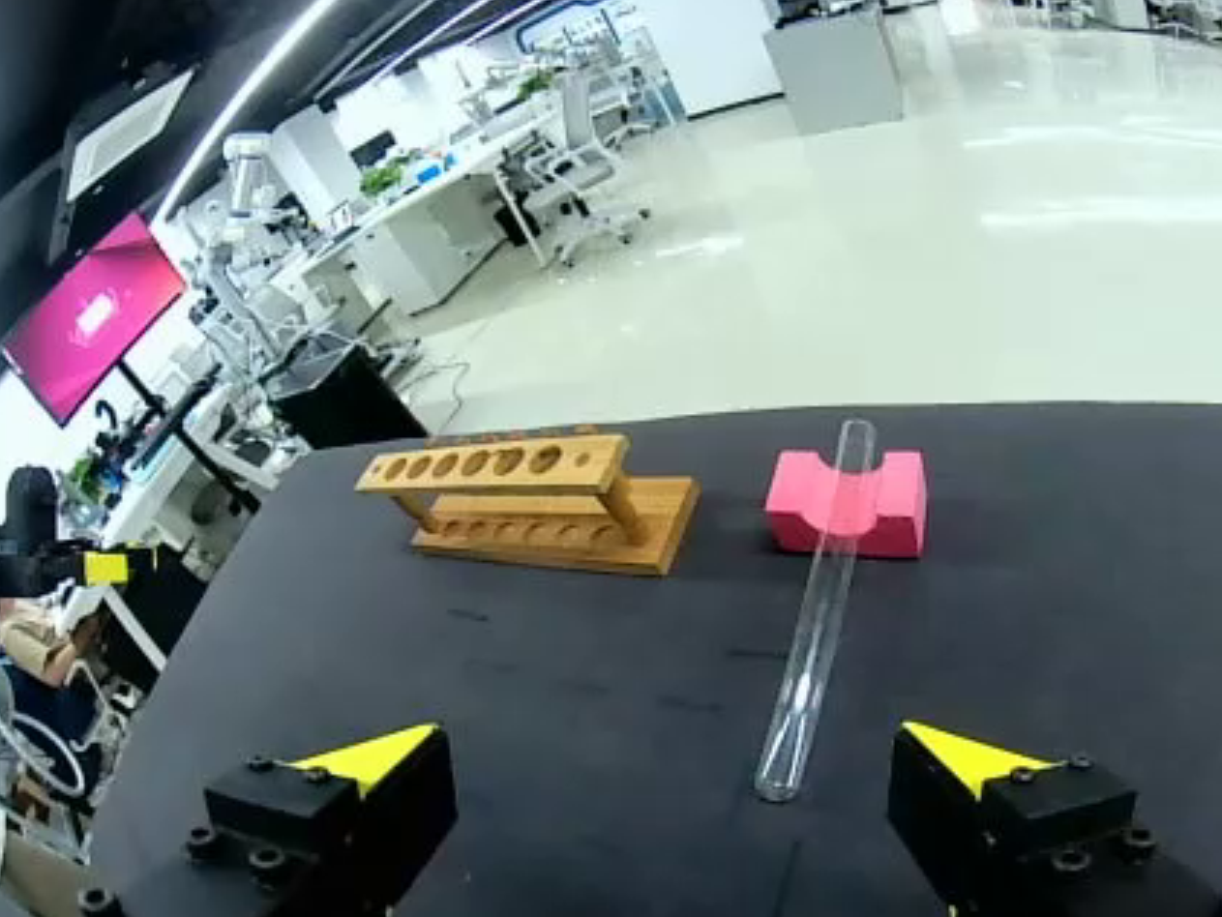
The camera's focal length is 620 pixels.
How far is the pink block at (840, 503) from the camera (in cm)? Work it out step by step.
True size ≈ 8.0 cm
Edges: (767, 503), (924, 503)
Apparent size = 924 - 767 = 157 px
Depth = focal length · true size / apparent size = 620 · 8.0 / 157 = 31.6 cm
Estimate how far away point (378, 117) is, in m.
4.949
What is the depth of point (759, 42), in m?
3.662
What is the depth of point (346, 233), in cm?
336.1
